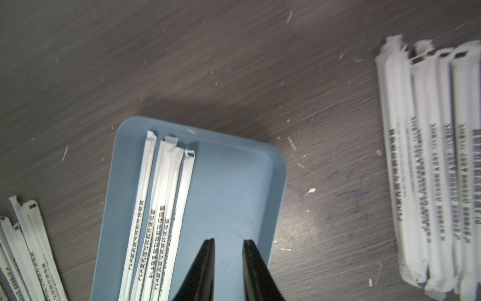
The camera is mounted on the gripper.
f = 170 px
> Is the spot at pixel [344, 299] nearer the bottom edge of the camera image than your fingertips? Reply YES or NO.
YES.
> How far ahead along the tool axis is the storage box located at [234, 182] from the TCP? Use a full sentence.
Ignoring sideways offset, the storage box located at [234, 182] is ahead of the fingertips along the tool axis by 105 mm.
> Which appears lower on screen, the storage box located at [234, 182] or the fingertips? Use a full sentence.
The fingertips are lower in the 2D image.
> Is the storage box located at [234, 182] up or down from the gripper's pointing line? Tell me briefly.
It's down.
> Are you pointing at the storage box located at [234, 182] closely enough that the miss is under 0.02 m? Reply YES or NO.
NO
